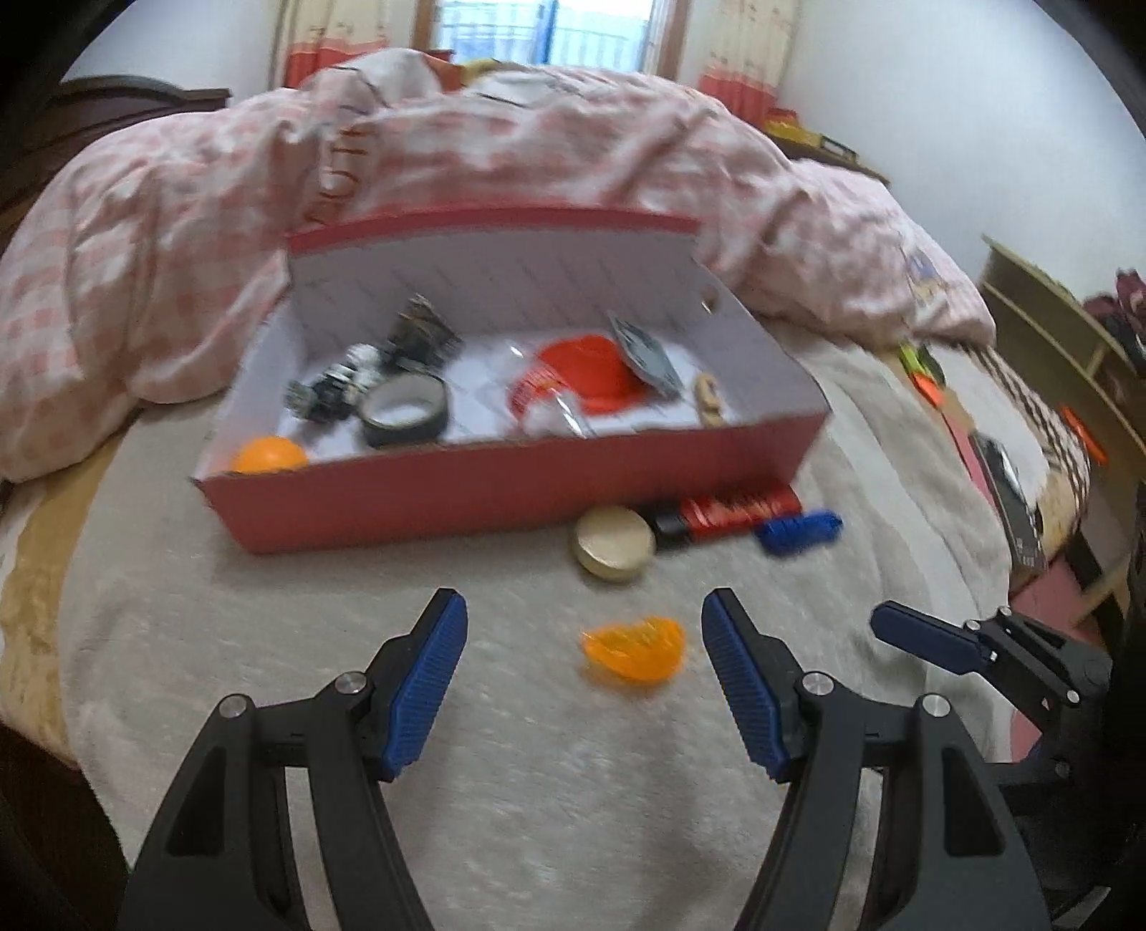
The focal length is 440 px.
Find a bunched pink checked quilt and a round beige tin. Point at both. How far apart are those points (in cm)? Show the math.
Bunched pink checked quilt: pixel (501, 165), depth ≈ 22.4 cm
Round beige tin: pixel (612, 541), depth ≈ 16.9 cm
Difference in the image plane ≈ 23.3 cm
Depth difference = 22.4 − 16.9 = 5.5 cm
Total distance = √(difference in the image plane² + depth difference²) = √(23.3² + 5.5²) = 23.9 cm
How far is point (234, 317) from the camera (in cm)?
19.8
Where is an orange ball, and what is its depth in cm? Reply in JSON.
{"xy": [268, 455], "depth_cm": 14.3}
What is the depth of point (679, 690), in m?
0.142
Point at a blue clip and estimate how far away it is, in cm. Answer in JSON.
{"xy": [798, 534], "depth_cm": 18.5}
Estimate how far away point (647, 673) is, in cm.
13.7
